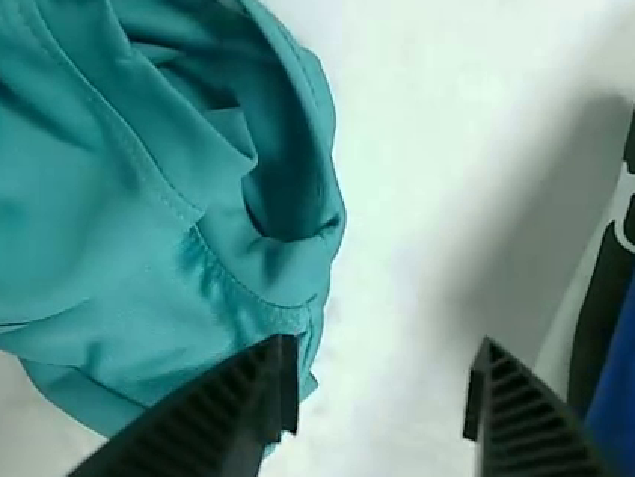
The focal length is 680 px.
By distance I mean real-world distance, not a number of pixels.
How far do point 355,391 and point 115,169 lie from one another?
104 millimetres

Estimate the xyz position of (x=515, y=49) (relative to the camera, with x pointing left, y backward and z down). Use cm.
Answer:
(-6.2, -21.4, -5.9)

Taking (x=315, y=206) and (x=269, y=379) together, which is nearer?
(x=269, y=379)

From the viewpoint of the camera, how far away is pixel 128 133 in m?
0.197

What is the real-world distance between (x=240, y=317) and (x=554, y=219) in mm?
106

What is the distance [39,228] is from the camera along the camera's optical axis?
0.654 feet

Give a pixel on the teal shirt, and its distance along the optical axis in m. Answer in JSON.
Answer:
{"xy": [64, 156], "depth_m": 0.203}

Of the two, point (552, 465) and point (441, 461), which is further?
point (441, 461)

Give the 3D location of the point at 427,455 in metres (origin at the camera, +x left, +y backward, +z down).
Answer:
(-0.038, -0.229, 0.074)

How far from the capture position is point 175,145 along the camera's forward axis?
7.71 inches

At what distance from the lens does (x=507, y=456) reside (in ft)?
0.316

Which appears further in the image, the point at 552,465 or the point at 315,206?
the point at 315,206

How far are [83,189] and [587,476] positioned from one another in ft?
0.525

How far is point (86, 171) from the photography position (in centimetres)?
20.3

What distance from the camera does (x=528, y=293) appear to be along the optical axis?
0.730ft

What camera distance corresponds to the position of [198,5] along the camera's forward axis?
210mm

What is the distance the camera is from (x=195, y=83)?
0.704 feet

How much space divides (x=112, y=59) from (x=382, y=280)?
10.4 cm
